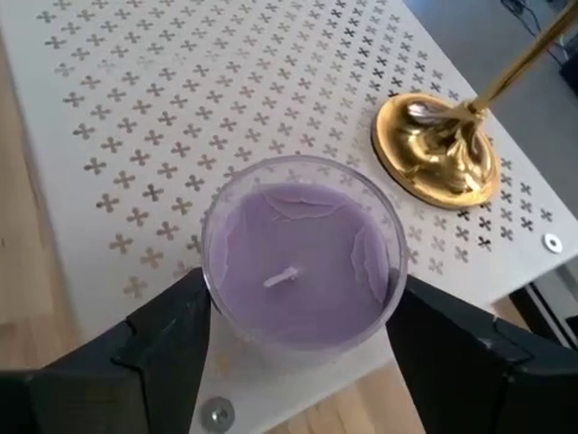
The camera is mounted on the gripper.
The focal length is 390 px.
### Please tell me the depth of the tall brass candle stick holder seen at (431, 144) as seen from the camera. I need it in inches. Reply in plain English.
The estimated depth of the tall brass candle stick holder seen at (431, 144) from the camera is 7.0 inches.

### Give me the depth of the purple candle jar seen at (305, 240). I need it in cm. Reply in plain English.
The distance from the camera to the purple candle jar seen at (305, 240) is 10.3 centimetres.

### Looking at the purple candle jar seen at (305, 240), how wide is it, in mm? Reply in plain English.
The estimated width of the purple candle jar seen at (305, 240) is 51 millimetres.

